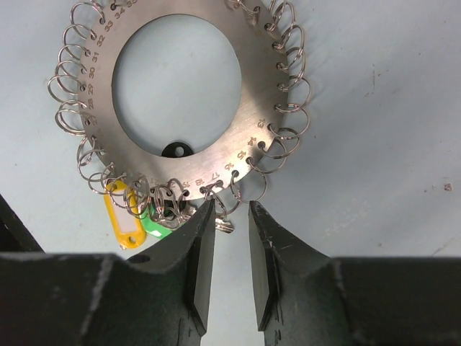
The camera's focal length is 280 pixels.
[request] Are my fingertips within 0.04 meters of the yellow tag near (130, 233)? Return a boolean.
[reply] false
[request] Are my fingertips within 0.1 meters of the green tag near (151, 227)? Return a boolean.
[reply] true
